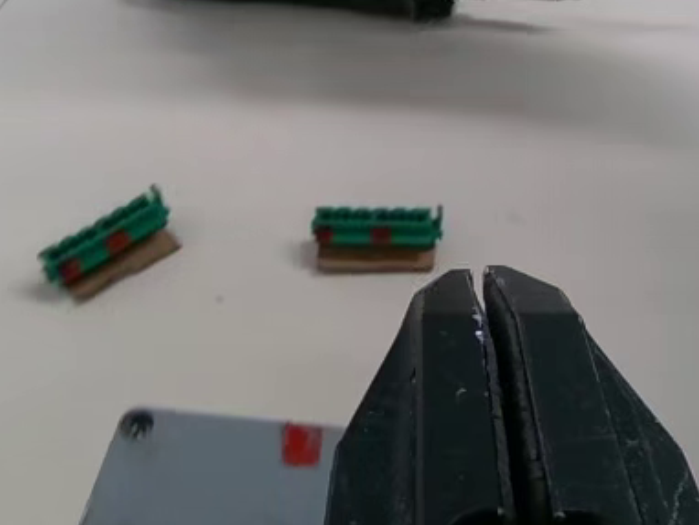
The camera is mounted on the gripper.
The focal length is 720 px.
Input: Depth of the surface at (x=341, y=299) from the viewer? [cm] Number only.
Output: 25.1
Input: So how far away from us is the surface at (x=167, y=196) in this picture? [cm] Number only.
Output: 28.2
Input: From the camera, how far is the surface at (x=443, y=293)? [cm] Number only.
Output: 8.3
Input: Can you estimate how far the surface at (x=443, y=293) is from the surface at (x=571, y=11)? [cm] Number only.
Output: 32.7
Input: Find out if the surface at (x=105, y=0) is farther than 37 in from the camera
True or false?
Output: False.
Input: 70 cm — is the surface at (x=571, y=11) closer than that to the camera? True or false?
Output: True.
